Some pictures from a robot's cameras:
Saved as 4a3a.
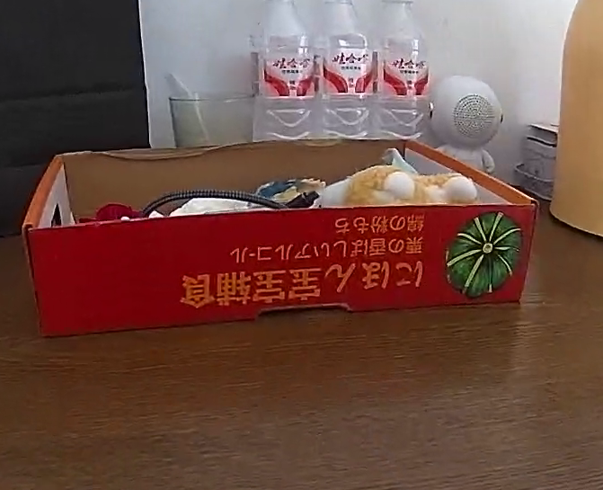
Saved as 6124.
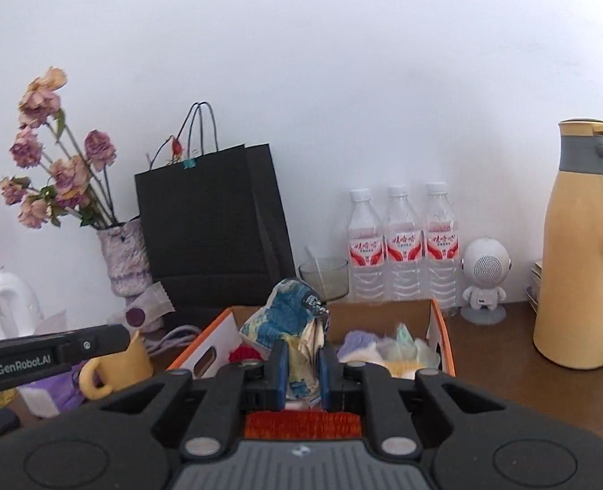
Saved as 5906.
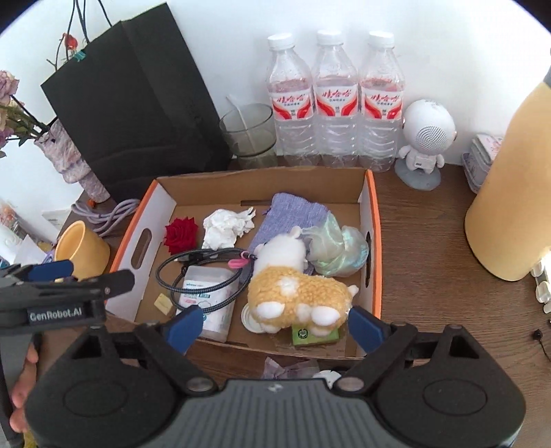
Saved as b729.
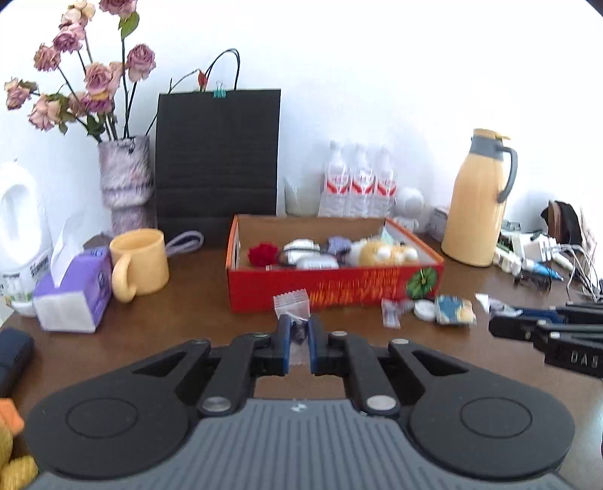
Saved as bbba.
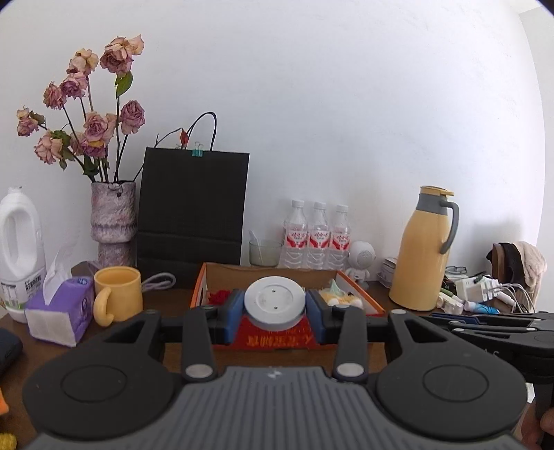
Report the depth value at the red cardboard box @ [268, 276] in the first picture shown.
40.1 cm
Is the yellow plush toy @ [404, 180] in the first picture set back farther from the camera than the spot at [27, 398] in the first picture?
Yes
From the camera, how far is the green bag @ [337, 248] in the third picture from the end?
26.8 cm
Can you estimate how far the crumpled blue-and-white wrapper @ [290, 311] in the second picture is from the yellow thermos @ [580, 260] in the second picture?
36.2 cm
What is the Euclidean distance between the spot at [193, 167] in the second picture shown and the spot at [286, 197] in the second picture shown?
17.3 cm
